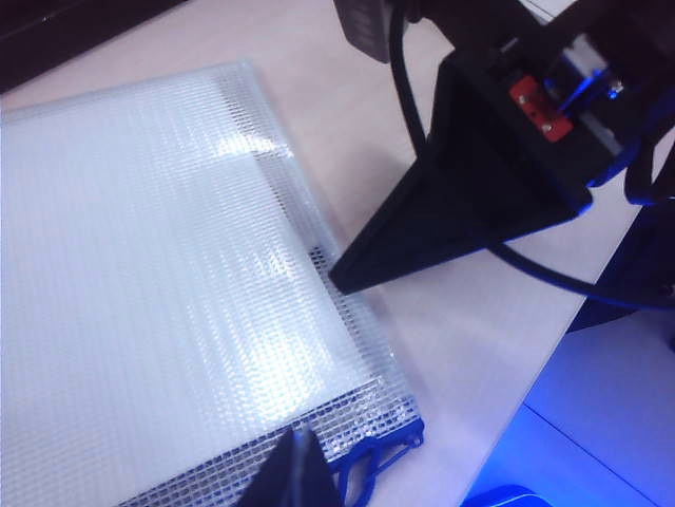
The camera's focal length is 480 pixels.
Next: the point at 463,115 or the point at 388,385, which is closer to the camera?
the point at 463,115
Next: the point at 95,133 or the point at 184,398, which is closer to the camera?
the point at 184,398
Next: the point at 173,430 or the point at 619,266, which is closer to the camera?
the point at 173,430
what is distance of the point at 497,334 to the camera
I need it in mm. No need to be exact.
227 millimeters
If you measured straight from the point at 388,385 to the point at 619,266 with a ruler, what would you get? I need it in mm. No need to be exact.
796 millimeters
